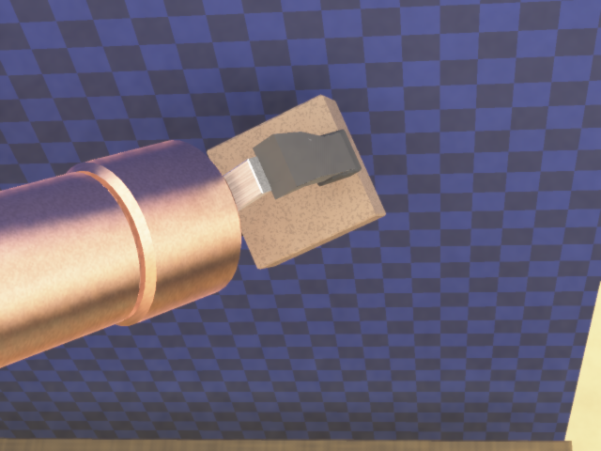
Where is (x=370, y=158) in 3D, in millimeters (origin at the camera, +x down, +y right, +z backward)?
(-37, 38, -597)

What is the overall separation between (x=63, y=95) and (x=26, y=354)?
7.57 inches

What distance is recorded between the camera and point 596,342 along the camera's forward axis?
146.8 centimetres

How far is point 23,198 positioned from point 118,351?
39.9 cm

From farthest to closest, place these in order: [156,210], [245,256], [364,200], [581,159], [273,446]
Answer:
[273,446], [245,256], [581,159], [364,200], [156,210]

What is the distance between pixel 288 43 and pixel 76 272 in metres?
0.175

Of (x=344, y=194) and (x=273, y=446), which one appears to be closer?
(x=344, y=194)

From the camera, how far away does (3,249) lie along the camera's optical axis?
395 millimetres

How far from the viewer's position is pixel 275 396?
2.790 ft

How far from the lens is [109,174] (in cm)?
44.0

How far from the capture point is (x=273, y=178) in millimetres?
454

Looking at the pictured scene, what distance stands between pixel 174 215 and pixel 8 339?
0.083 metres

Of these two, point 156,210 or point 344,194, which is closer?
point 156,210

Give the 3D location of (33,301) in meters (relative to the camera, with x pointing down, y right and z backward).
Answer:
(0.028, -0.098, -0.400)

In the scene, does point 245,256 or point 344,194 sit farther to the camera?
point 245,256

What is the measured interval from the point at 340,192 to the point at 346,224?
0.015 m

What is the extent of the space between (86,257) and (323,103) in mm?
153

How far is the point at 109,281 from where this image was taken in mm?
423

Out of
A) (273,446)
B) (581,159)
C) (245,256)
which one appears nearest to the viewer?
(581,159)

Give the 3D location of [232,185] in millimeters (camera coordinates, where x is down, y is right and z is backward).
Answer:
(-17, -29, -465)

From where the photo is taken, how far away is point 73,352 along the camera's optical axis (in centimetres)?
80.6

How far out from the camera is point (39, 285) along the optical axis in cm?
40.1

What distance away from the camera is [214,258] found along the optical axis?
45.7 cm
